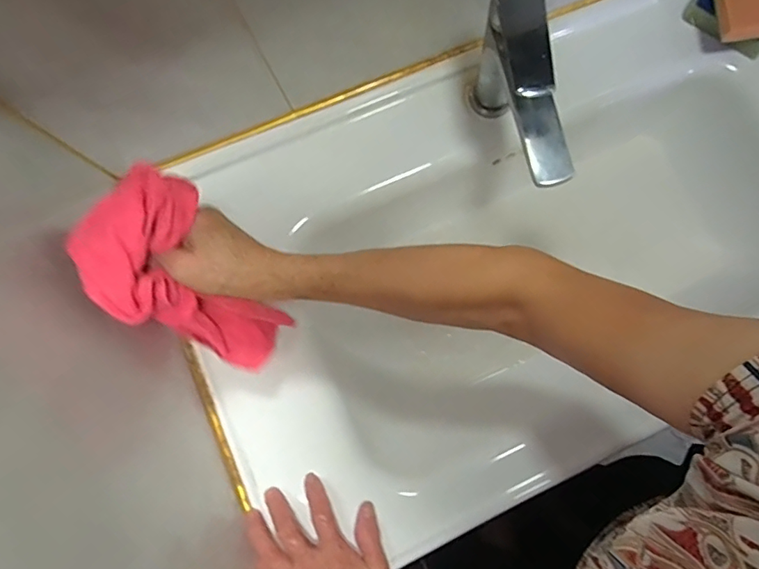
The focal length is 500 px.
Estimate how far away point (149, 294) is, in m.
0.37
